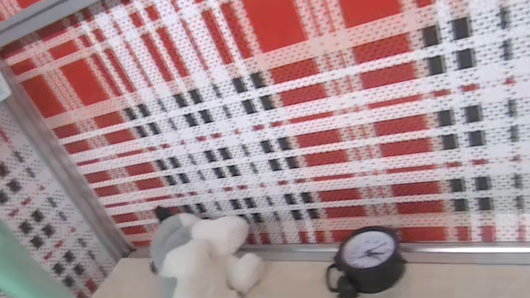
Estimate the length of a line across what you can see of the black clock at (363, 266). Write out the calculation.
True size ≈ 8.9 cm
Edges: (355, 231), (370, 293)
Apparent size = sqrt((370 - 355)^2 + (293 - 231)^2) = 64 px
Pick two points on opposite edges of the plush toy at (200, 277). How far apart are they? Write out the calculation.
True size ≈ 15.2 cm
Edges: (161, 277), (260, 277)
Apparent size = 260 - 161 = 99 px
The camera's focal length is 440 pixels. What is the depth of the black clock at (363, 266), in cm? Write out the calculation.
Depth = focal length * true size / apparent size = 440 * 8.9 / 64 = 61.2 cm
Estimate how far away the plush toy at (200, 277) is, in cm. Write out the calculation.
Depth = focal length * true size / apparent size = 440 * 15.2 / 99 = 67.6 cm
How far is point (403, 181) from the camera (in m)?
0.622
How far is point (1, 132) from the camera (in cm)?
79.0
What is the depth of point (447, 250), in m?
0.609
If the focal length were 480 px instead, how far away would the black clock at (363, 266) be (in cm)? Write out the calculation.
Depth = focal length * true size / apparent size = 480 * 8.9 / 64 = 66.8 cm
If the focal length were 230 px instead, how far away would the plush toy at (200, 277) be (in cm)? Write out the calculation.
Depth = focal length * true size / apparent size = 230 * 15.2 / 99 = 35.3 cm
